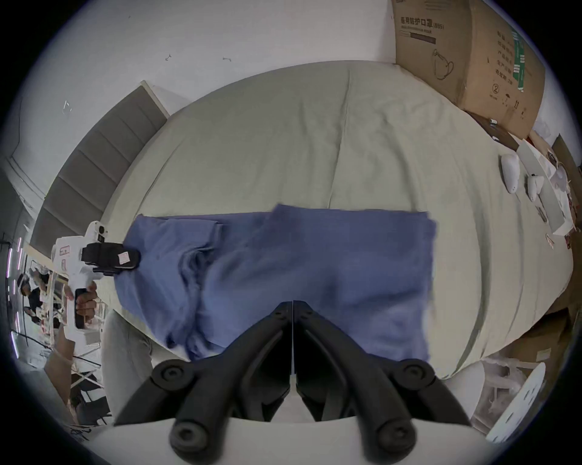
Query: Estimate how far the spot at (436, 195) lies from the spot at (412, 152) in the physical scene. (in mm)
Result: Close to 86 mm.
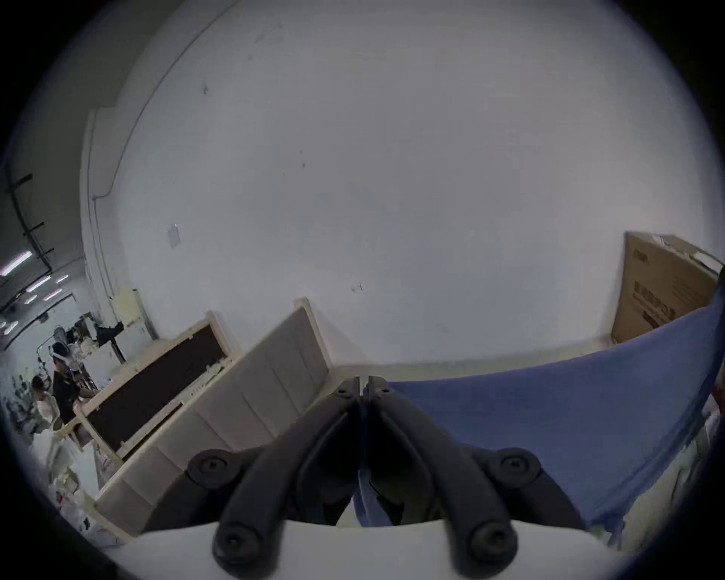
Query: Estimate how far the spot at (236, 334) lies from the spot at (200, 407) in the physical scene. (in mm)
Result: Close to 932 mm.
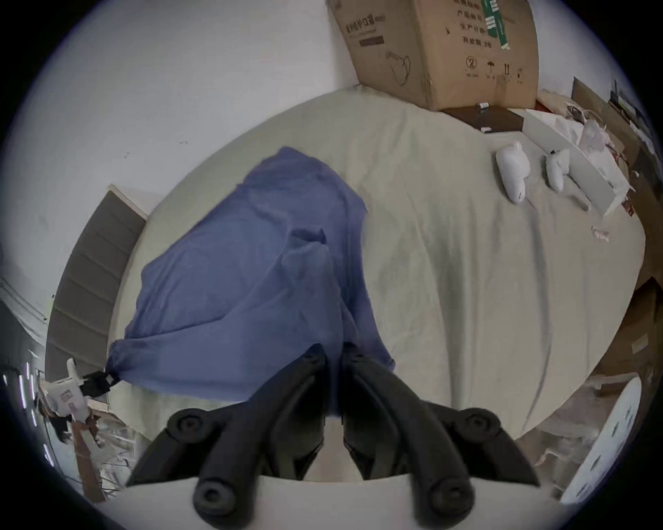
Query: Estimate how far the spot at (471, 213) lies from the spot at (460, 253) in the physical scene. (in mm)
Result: Close to 66 mm.
